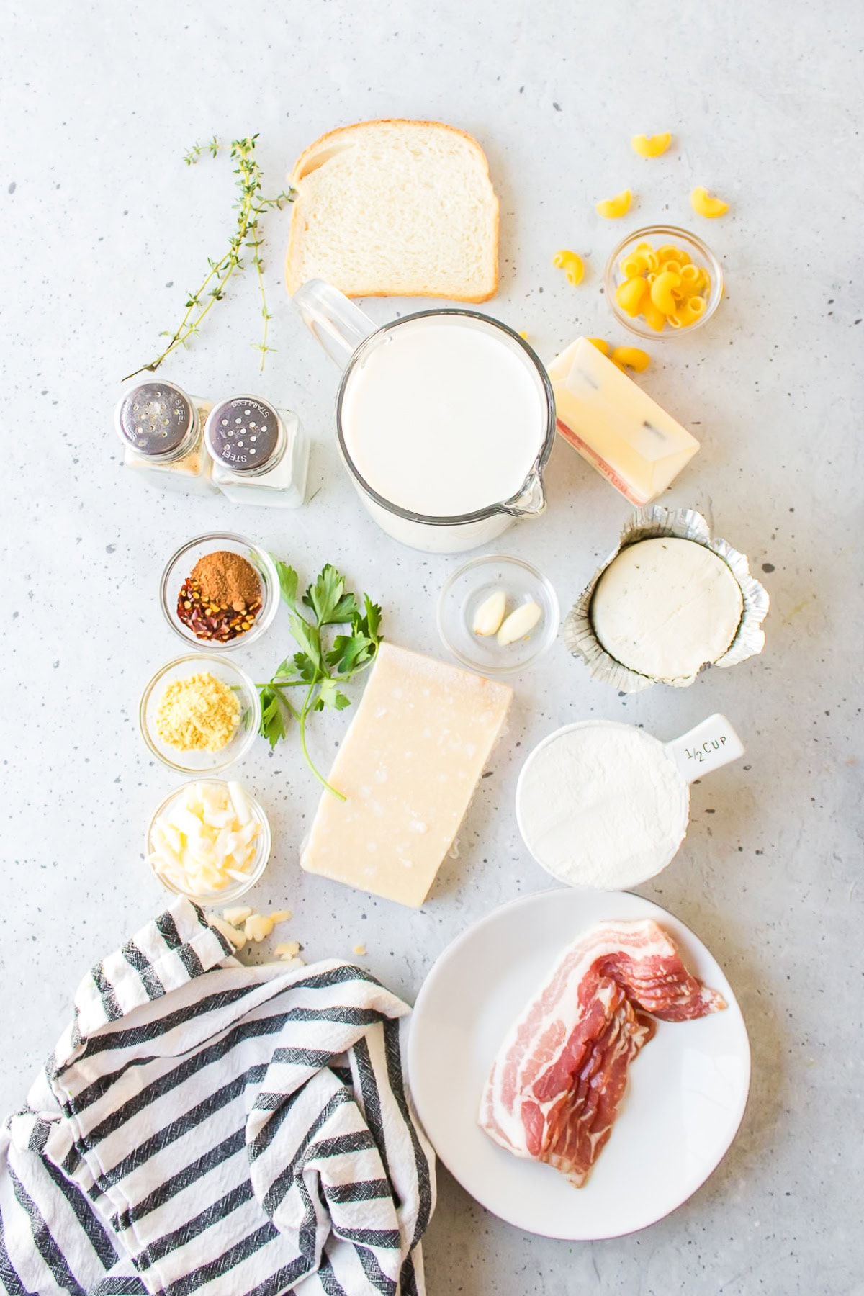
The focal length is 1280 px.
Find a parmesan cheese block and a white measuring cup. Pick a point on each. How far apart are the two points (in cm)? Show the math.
Parmesan cheese block: at (405, 775), depth ≈ 71.6 cm
White measuring cup: at (614, 798), depth ≈ 69.4 cm
Gap across the image ≈ 11.5 cm
Depth gap = 71.6 − 69.4 = 2.2 cm
Total distance = √(gap across the image² + depth gap²) = √(11.5² + 2.2²) = 11.7 cm
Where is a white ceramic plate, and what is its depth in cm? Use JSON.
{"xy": [654, 1101], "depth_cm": 70.5}
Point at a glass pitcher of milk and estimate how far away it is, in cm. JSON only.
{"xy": [437, 419], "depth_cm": 63.4}
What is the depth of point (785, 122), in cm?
74.2
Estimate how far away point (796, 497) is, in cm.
73.3
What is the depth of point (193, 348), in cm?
74.8
